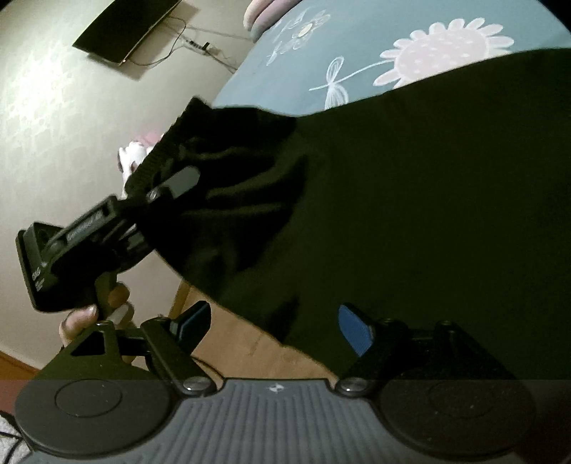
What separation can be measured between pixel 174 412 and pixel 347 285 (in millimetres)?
139

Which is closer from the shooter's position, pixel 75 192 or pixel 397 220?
pixel 397 220

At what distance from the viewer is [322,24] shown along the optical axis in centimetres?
40.2

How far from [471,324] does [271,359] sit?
0.86 m

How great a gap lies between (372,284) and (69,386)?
15.0cm

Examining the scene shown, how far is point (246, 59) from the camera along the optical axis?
0.96m

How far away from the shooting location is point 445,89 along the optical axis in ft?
0.42

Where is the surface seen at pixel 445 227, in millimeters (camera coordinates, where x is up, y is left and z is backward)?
(9, -89, -121)

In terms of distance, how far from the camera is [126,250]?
0.705 ft

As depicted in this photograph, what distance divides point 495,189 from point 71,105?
6.505ft

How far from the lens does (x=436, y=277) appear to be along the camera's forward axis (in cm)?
11.8

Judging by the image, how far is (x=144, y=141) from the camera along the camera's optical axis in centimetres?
74.0

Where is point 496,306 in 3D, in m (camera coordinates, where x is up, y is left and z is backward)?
(-0.028, -0.098, -0.086)

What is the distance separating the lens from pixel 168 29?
1280mm

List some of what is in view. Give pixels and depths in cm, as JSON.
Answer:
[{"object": "black garment", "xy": [410, 200], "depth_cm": 14.4}]

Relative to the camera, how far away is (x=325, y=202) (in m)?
0.20

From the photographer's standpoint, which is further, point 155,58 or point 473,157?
point 155,58

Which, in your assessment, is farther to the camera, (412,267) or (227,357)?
(227,357)
